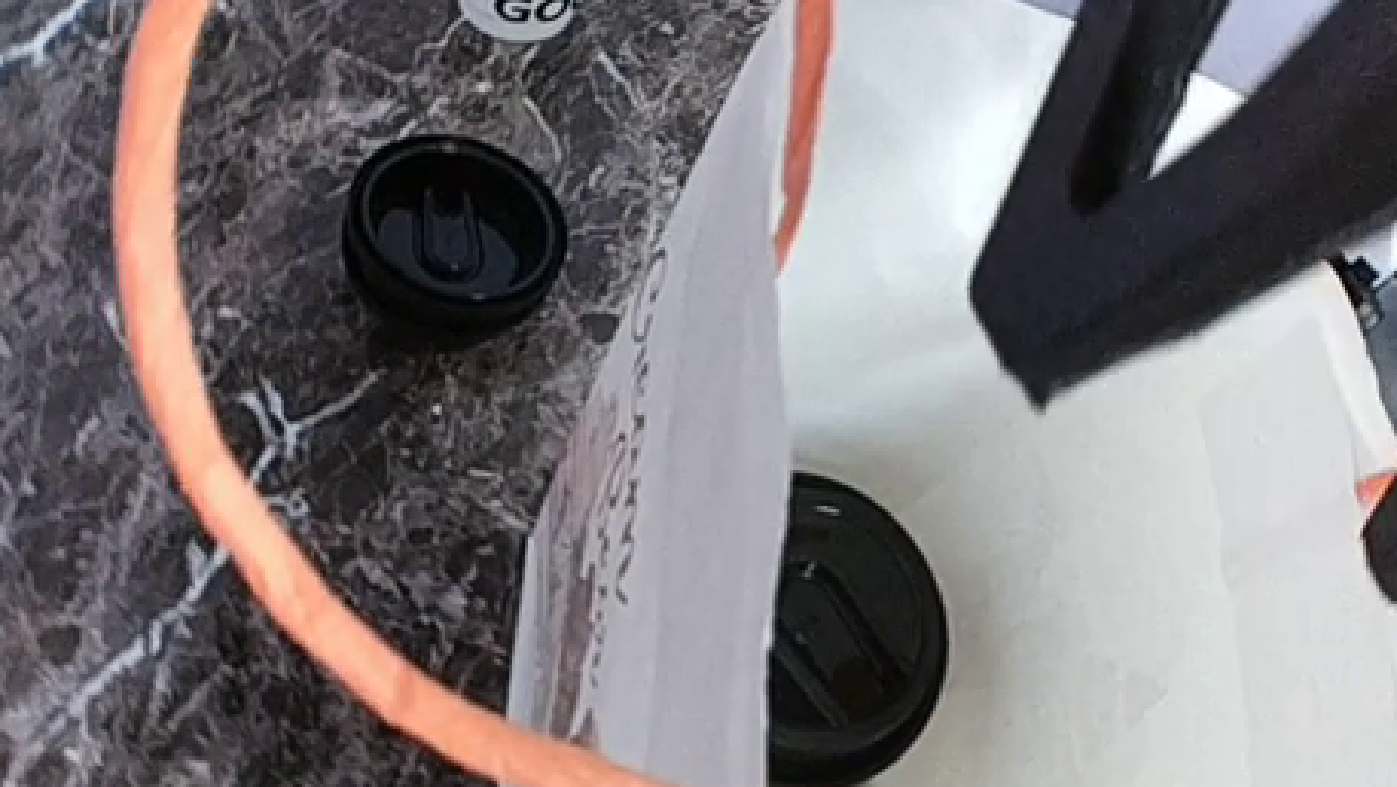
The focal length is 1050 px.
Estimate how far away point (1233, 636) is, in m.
0.207
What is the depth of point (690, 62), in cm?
51.7
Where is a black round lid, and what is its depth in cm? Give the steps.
Location: (861, 617)
Opposite edges: (858, 492), (858, 782)
Size in pixels = 782 - 492 = 290 px
True size ≈ 7.8 cm
Depth = focal length · true size / size in pixels = 1050 · 7.8 / 290 = 28.2 cm
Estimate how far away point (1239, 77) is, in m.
0.621
